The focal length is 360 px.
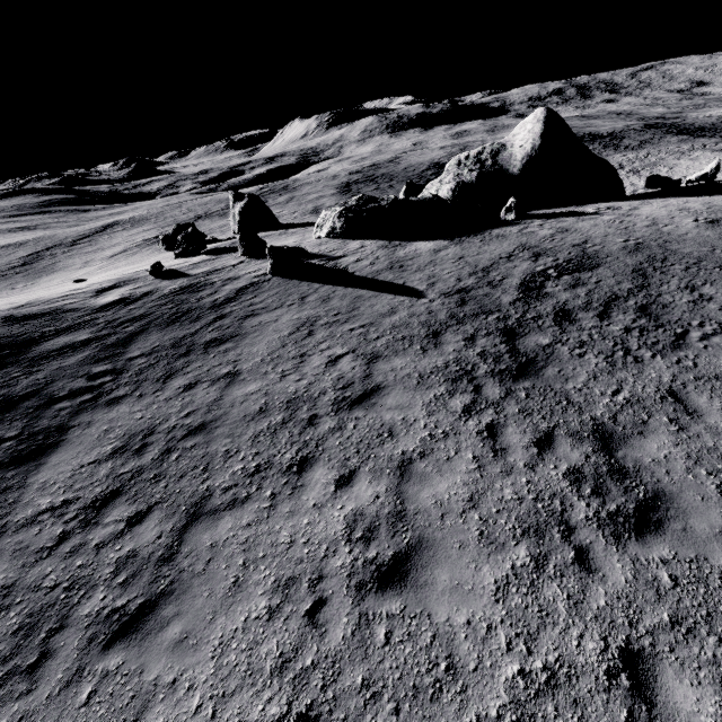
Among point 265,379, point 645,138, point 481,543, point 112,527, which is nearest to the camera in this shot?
point 481,543

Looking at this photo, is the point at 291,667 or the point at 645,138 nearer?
the point at 291,667

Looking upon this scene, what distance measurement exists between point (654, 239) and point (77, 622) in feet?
69.7

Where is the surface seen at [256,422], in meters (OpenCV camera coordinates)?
(-2.57, 1.51, 8.89)

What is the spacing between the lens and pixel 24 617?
5.85 m

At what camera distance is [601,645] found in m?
4.62

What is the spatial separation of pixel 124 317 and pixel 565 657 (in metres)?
16.9

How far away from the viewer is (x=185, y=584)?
5.96 m

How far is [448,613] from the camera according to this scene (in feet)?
16.9

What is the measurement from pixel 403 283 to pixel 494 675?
1213cm

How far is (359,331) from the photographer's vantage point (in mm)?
11836

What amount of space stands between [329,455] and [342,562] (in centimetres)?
229

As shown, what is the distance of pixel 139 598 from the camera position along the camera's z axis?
5.88 meters

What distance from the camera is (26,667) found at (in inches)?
208

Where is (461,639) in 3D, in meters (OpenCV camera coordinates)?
(1.37, 3.76, 4.89)

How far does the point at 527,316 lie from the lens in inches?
448

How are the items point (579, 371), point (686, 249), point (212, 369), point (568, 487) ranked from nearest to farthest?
point (568, 487), point (579, 371), point (212, 369), point (686, 249)

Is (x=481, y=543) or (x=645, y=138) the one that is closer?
(x=481, y=543)

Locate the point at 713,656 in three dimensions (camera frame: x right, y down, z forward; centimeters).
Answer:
(430, 360, 440)

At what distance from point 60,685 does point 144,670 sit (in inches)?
46.8

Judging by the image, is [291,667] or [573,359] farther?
[573,359]

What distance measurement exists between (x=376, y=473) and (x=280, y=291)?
1017 cm

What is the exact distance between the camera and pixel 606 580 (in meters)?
5.22
